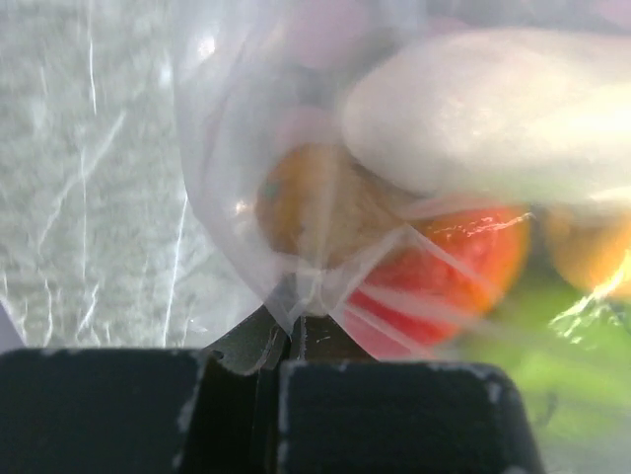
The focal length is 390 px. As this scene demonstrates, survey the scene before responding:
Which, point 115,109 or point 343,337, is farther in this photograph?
point 115,109

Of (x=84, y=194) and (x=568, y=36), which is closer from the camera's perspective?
(x=568, y=36)

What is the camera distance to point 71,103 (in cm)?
18.4

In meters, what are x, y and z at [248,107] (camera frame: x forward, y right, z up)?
(0.189, -0.032, 0.065)

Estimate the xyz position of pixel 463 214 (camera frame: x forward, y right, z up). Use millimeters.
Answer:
(198, 77, 13)

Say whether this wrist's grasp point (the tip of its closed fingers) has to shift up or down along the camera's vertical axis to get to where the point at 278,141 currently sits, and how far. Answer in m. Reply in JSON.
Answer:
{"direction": "up", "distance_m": 0.067}

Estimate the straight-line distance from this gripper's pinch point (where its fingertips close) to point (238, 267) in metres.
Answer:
0.079

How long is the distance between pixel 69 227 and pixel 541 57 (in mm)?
250

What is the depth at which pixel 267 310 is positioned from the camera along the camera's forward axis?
107 mm

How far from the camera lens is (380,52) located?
17.6 cm

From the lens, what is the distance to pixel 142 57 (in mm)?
176

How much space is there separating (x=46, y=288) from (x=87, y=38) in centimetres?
14.3

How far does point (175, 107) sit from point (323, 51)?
0.248 feet

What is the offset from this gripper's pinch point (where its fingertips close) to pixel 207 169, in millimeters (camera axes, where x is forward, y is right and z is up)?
(50, -49, 54)

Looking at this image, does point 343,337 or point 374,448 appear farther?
point 343,337

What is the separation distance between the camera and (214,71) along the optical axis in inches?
7.11

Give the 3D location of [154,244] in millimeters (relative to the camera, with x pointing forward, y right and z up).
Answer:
(215, -89, -3)

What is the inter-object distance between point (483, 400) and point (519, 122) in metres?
0.179

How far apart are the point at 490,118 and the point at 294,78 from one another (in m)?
0.093

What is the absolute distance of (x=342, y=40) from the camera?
174 millimetres

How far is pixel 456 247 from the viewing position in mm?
197

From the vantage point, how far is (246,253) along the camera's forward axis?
21.5 cm

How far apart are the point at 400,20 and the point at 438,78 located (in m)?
0.030

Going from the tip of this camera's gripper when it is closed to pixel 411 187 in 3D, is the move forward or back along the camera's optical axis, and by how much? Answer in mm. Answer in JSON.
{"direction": "forward", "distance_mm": 47}

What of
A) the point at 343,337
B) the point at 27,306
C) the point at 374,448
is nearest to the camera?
the point at 374,448

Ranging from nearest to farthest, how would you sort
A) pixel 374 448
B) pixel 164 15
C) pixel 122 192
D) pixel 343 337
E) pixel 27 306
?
pixel 374 448, pixel 343 337, pixel 164 15, pixel 122 192, pixel 27 306

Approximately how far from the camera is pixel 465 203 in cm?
19.7
